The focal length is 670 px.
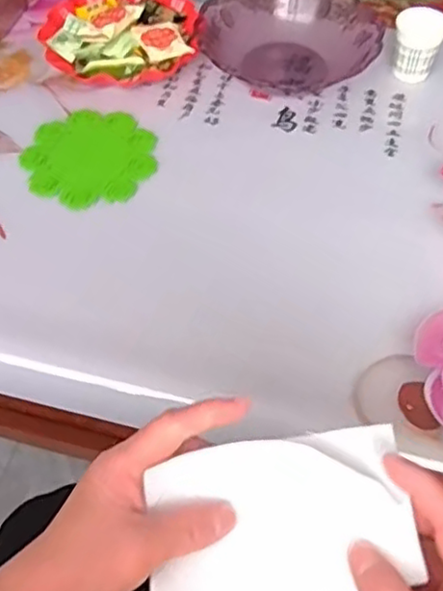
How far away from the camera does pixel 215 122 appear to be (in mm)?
892

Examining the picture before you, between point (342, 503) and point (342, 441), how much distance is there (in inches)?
1.27

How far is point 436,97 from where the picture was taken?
106.0cm

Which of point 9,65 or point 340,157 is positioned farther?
point 9,65

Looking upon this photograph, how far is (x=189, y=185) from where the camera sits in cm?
82.6

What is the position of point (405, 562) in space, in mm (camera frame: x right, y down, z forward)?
(95, 137, 358)

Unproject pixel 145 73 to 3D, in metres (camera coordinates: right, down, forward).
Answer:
(-0.106, -0.312, 0.915)

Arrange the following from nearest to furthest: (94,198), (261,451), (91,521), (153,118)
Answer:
1. (91,521)
2. (261,451)
3. (94,198)
4. (153,118)

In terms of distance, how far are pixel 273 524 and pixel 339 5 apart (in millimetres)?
806

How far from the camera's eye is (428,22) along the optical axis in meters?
0.885

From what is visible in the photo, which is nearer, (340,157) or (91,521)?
(91,521)

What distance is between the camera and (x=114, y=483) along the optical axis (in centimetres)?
34.9

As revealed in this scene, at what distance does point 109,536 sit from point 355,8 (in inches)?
33.44

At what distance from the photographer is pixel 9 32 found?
1.005m

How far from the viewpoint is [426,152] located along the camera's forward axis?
0.863 meters

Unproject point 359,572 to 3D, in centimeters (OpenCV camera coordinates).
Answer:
(7.0, 14.0, 35.2)

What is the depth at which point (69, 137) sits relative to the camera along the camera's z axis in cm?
85.0

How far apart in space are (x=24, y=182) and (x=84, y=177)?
7.3 cm

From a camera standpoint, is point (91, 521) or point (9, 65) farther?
point (9, 65)

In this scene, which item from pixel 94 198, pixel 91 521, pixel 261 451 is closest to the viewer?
pixel 91 521

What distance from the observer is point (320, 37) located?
0.949m

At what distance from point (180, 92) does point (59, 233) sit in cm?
28.7

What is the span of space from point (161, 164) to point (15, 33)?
15.06 inches
